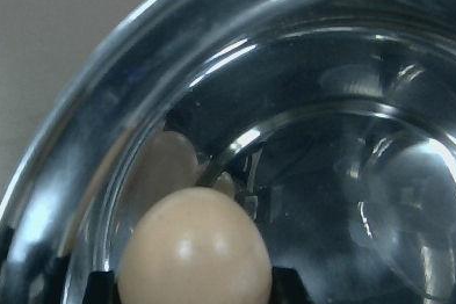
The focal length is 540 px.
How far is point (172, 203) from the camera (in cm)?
14.9
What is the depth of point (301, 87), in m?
0.208
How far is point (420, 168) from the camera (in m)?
0.217
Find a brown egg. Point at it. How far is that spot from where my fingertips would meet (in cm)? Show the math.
Where the fingertips would meet: at (190, 303), depth ~ 16.0 cm
Brown egg: at (194, 274), depth ~ 13.8 cm
Forward = object depth - fingertip depth = 13.8 - 16.0 = -2.2 cm
Right of the fingertips ~ -0.1 cm
Down from the fingertips ~ -1.6 cm
Straight-line distance = sqrt(forward**2 + right**2 + down**2) = sqrt((-2.2)**2 + (-0.1)**2 + (-1.6)**2) = 2.7 cm
